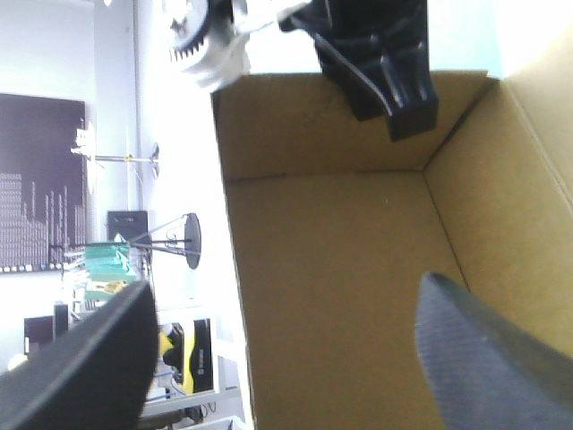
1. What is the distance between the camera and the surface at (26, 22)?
463.8cm.
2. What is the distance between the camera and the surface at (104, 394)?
8.9cm.
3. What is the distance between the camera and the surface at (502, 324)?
9.0cm.
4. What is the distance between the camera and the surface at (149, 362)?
11.3cm.
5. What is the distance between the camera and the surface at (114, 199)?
509.1cm.
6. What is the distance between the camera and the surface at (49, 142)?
482.8cm.
